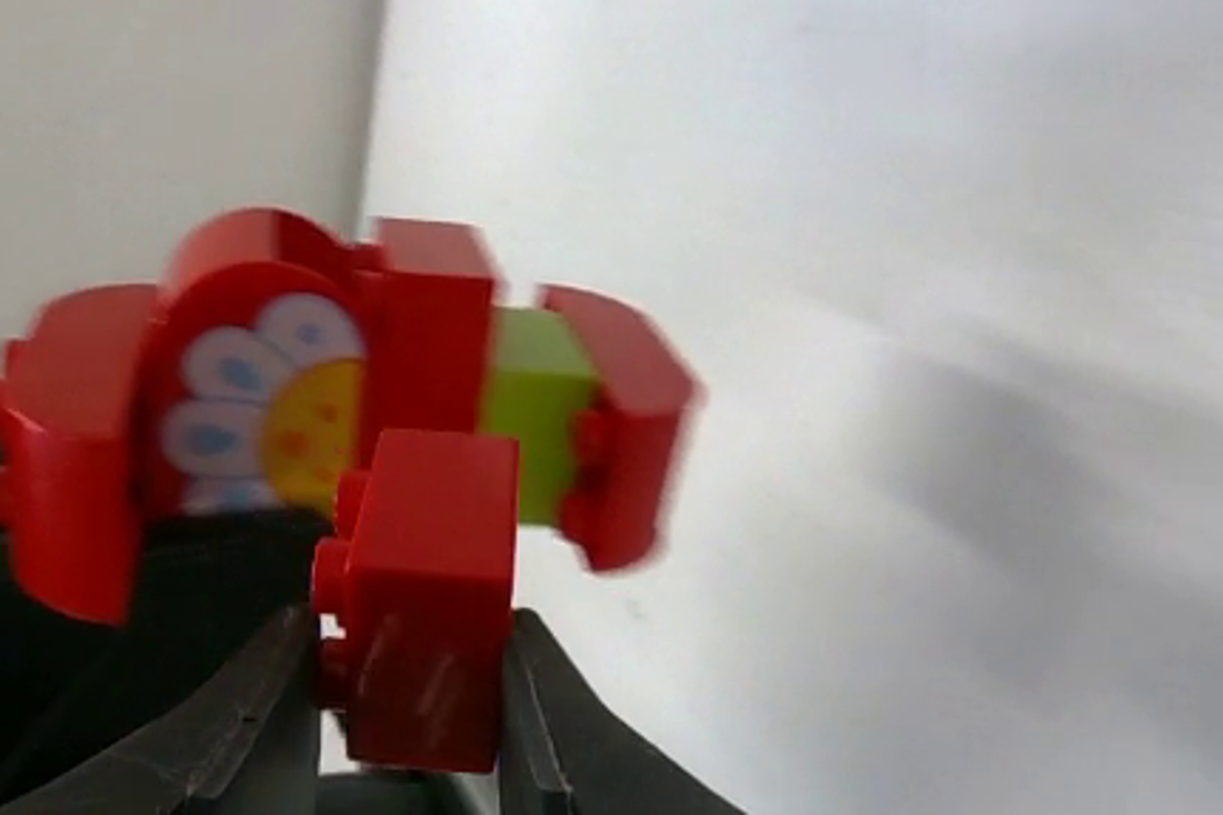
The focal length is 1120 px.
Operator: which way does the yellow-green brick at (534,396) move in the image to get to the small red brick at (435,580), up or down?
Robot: down
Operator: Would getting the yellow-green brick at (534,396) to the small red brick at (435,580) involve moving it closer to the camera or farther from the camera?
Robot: closer
